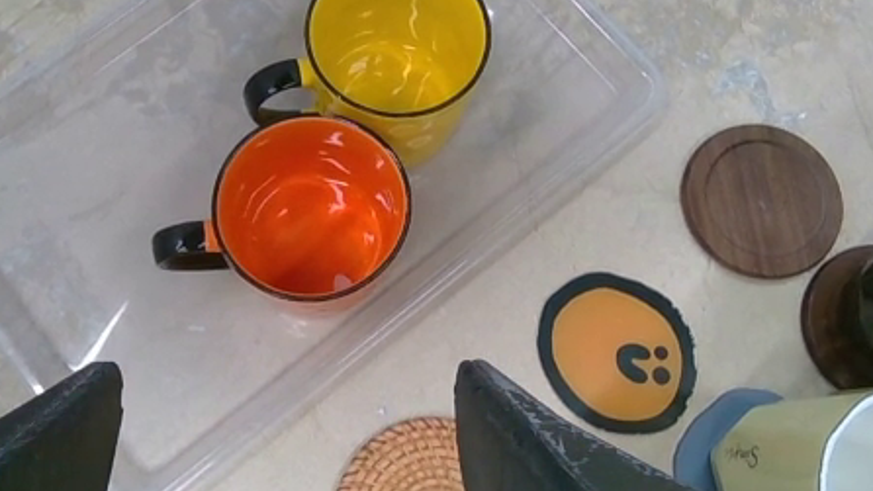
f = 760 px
Q1. For a loop over y counting up from 0 in top-left-origin pixel coordinates, which is reached first, the red-orange mug @ [310, 210] or the yellow mug @ [400, 40]?
A1. the yellow mug

Q2. If someone viewed this photo upside down, would the yellow mug @ [400, 40] look lower than the red-orange mug @ [310, 210] to them?
A2. yes

Q3. Could a small leftward step, from the camera's view, help line the gripper up with the yellow mug @ [400, 40]?
A3. no

